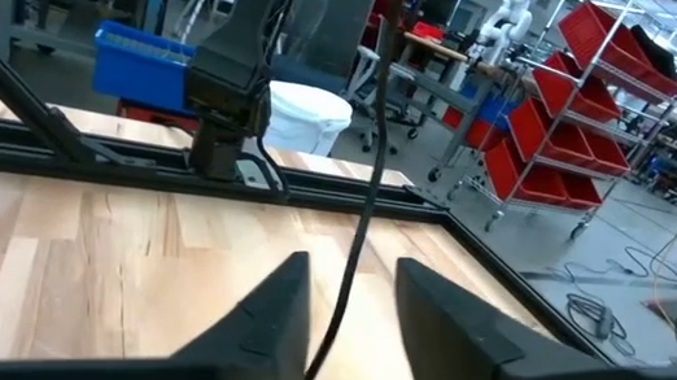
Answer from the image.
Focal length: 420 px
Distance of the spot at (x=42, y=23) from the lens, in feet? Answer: 6.5
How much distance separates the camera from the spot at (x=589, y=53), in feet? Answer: 8.6
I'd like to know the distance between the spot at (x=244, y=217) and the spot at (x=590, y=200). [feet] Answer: 11.9
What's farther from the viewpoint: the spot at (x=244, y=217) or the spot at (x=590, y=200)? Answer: spot at (x=590, y=200)
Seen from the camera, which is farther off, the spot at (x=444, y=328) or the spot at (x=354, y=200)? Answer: spot at (x=354, y=200)
